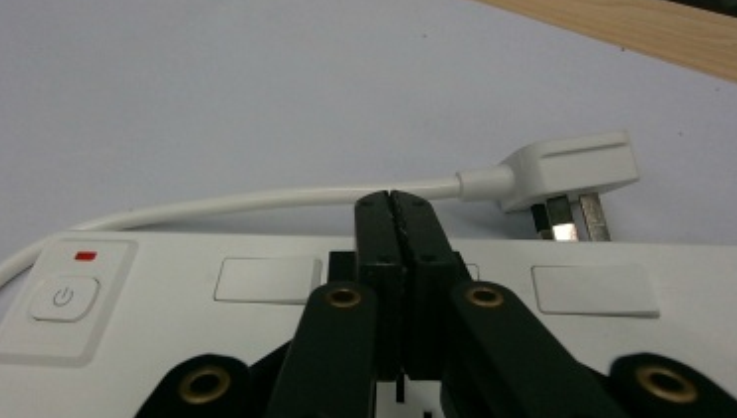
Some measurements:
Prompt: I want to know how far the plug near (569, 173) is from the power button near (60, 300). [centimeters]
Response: 15.2

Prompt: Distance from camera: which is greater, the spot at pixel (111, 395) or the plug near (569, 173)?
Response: plug near (569, 173)

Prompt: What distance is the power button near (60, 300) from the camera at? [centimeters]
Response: 11.9

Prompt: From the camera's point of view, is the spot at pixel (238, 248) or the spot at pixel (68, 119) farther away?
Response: spot at pixel (68, 119)

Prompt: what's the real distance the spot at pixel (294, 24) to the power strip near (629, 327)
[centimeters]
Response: 21.6

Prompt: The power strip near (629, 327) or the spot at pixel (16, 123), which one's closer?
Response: power strip near (629, 327)

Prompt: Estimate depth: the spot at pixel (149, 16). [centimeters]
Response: 25.4

